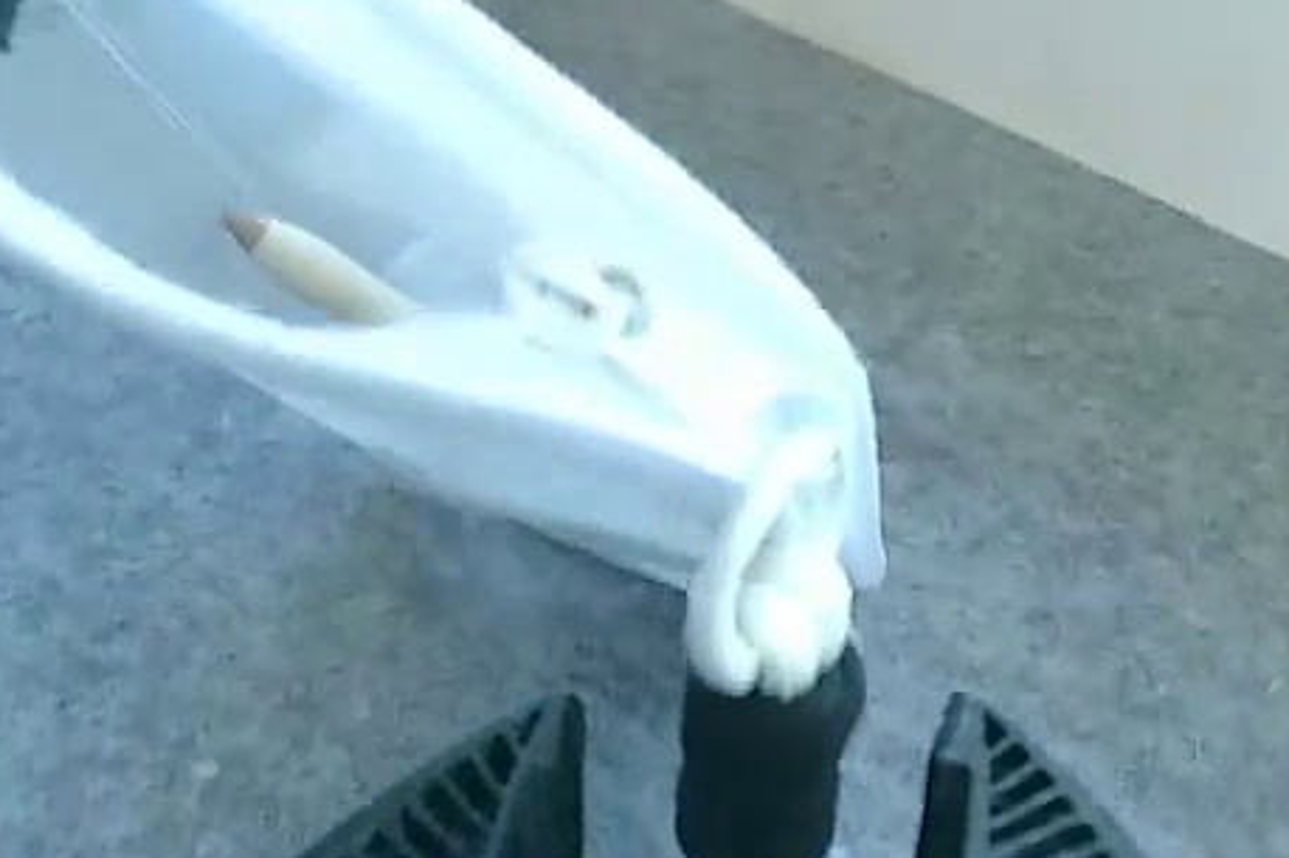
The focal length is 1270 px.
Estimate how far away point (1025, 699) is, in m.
0.28
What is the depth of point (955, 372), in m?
0.37
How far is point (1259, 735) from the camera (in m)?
0.28
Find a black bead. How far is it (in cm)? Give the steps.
Position in the image: (766, 772)
Edge pixels: (681, 764), (841, 775)
Size in pixels = √((841 - 681)² + (775 - 764)²) = 160 px
Actual size ≈ 1.6 cm
Depth = focal length × actual size / size in pixels = 1270 × 1.6 / 160 = 12.7 cm
